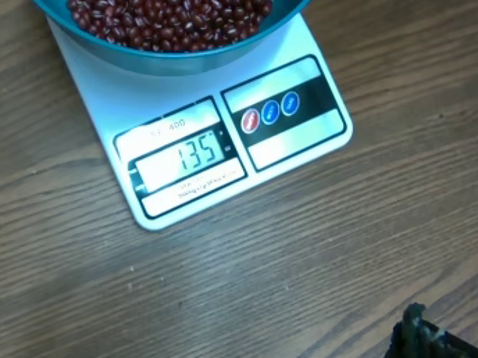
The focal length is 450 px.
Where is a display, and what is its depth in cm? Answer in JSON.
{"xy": [184, 158], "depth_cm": 27.8}
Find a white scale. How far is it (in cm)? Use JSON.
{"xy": [204, 133], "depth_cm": 28.0}
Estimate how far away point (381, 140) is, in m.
0.308
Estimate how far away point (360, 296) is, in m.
0.288
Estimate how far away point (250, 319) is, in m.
0.281
